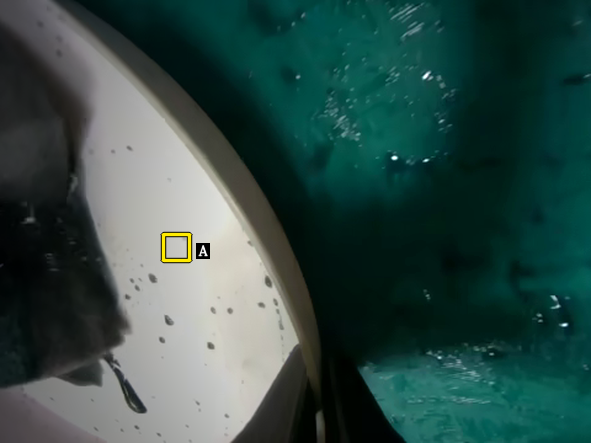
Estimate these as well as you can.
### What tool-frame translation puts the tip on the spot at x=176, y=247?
left by 0.034 m, up by 0.025 m, forward by 0.013 m

